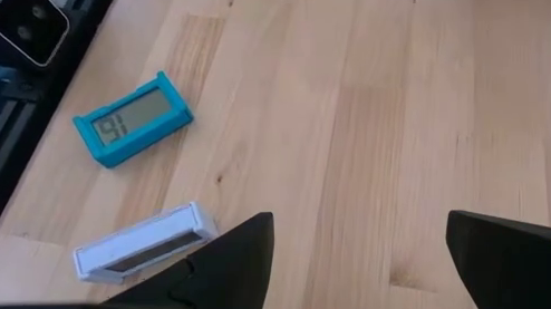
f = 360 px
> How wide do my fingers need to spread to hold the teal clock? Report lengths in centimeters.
3.5
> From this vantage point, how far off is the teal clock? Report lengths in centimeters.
22.7
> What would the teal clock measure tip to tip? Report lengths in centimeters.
6.2
